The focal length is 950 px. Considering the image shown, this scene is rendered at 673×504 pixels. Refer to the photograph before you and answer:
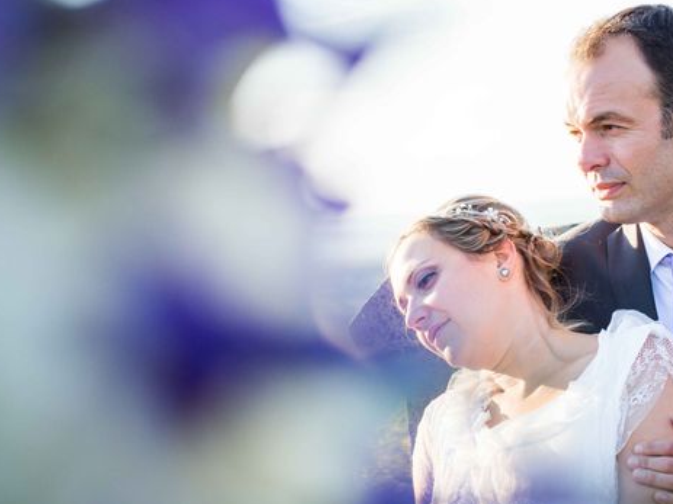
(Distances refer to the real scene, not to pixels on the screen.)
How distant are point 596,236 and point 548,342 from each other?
0.64m

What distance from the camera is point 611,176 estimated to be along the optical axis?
9.65 ft

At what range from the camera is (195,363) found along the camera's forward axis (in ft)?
2.44

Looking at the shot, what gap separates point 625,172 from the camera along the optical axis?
2.93 meters

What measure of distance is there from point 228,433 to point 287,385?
0.06 metres

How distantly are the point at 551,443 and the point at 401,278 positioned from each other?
0.60 metres

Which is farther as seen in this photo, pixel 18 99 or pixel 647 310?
pixel 647 310

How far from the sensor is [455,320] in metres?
2.62

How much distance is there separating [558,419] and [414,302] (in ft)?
1.62

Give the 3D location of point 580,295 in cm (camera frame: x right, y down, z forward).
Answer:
(79, 14, 308)

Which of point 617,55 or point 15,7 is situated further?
point 617,55

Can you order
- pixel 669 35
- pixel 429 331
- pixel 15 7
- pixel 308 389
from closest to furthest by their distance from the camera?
pixel 15 7, pixel 308 389, pixel 429 331, pixel 669 35

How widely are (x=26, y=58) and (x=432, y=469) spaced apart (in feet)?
7.93

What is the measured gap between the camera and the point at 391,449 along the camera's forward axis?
2686 millimetres

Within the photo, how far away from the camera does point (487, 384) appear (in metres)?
2.92

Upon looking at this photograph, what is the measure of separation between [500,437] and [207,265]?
6.65ft

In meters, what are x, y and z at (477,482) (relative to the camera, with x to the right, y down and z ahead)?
(0.39, 0.64, 2.66)

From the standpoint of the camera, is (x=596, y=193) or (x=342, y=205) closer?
(x=342, y=205)

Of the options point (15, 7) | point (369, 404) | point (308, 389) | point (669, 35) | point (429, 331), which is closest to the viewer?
point (15, 7)

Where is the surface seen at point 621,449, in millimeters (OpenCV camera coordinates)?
(719, 499, 2411)

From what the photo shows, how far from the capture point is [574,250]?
3218 millimetres

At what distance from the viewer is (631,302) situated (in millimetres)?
3018

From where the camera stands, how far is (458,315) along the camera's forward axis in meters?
2.62
